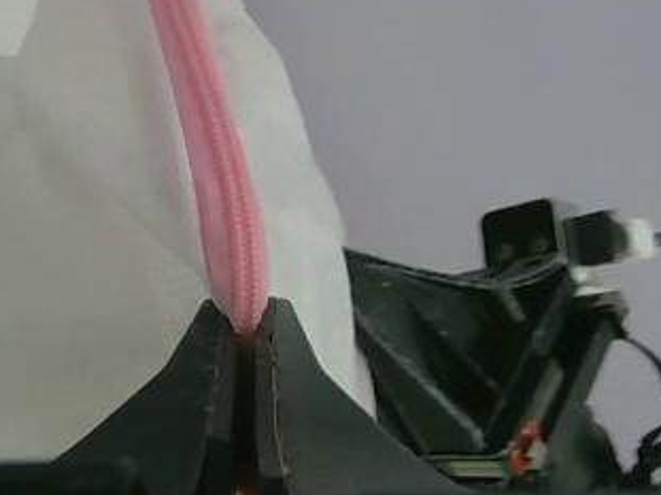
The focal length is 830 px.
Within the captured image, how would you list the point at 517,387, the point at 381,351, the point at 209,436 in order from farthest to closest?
the point at 517,387, the point at 381,351, the point at 209,436

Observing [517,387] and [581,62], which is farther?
[581,62]

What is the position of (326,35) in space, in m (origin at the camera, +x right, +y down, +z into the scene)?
(-0.005, -0.189, 0.733)

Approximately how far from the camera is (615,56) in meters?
0.67

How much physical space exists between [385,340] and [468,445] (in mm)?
43

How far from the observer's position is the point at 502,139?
70.1 centimetres

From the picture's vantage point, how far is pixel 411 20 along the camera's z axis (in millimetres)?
711

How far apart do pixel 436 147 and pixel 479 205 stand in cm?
6.0

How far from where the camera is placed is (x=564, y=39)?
0.68 m

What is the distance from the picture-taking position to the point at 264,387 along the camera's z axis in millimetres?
102

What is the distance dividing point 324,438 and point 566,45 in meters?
0.65

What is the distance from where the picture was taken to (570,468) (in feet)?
1.01

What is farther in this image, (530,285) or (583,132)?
(583,132)

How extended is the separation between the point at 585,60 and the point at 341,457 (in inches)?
25.61

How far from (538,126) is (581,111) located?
3.4 cm

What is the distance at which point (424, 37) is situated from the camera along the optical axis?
71.0 cm

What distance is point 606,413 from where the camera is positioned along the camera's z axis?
2.296 feet

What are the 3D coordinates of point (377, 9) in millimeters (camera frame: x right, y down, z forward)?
(40, -206, 718)

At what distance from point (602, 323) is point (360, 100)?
43.7cm

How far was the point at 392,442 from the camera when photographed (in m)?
0.08

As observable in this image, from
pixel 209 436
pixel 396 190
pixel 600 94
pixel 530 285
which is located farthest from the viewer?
pixel 396 190

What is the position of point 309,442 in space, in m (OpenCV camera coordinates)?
(-0.002, 0.019, 0.084)

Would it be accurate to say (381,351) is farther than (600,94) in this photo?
No
